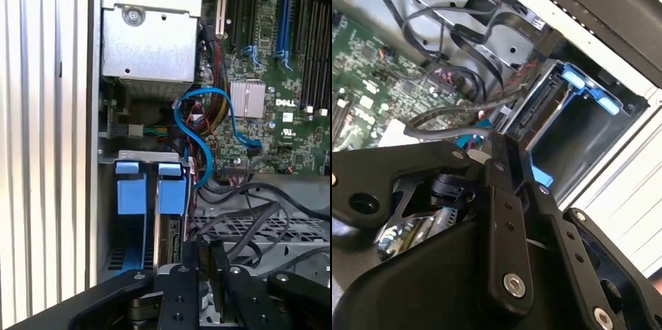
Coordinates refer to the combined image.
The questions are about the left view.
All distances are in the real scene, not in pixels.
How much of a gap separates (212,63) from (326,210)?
0.224m

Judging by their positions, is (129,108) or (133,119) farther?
(133,119)

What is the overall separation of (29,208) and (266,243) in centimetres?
28.0

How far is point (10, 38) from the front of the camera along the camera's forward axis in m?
0.319

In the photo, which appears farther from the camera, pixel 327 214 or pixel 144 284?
pixel 327 214

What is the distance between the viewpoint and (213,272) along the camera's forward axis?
4.47 inches

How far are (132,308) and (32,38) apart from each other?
332 millimetres

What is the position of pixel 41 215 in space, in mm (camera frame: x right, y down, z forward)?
(-151, 62, 341)

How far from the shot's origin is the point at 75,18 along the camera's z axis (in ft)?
1.066

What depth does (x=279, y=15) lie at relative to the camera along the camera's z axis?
326 millimetres

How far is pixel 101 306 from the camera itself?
3.30 inches

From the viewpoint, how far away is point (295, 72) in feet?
1.102

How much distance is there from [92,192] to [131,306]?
10.5 centimetres

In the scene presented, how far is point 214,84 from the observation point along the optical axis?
0.878ft

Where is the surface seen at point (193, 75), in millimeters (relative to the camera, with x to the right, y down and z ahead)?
(20, -61, 187)

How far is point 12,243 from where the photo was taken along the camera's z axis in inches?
13.40

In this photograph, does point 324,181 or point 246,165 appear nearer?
point 246,165
